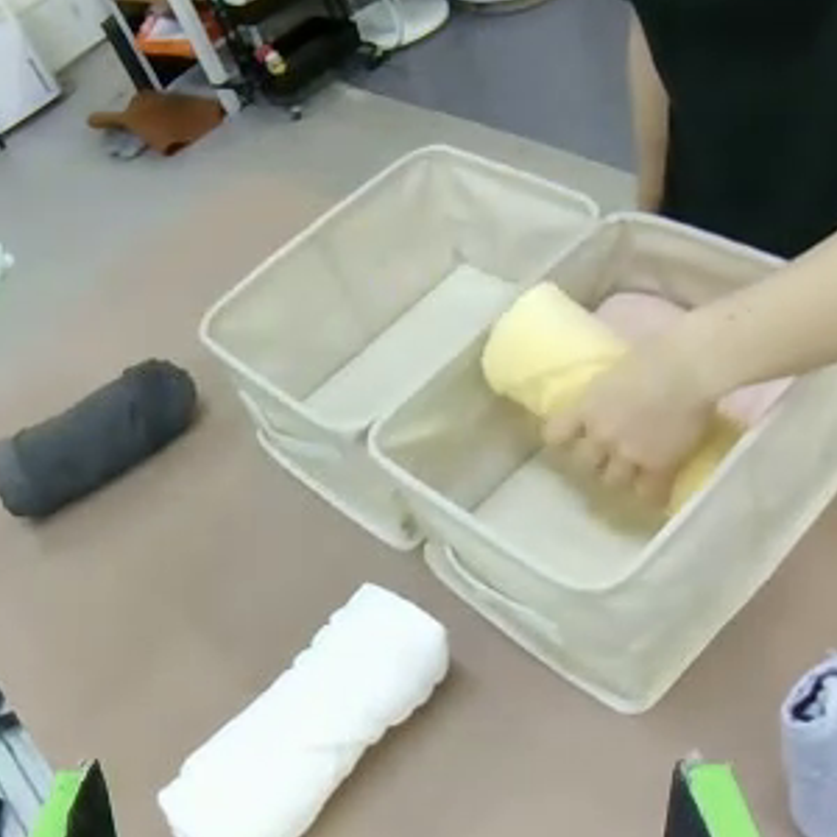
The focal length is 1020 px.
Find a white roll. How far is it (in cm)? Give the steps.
Location: (260, 782)
Edges: (267, 690), (348, 771)
Span in pixels = sqrt((348 - 267)^2 + (771 - 690)^2) = 115 px
True span: about 7.5 cm
Distance from the camera = focal length * true span / span in pixels = 1020 * 7.5 / 115 = 66.5 cm
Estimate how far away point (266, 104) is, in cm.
325.3
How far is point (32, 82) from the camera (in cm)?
382.5
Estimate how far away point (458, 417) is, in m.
0.712
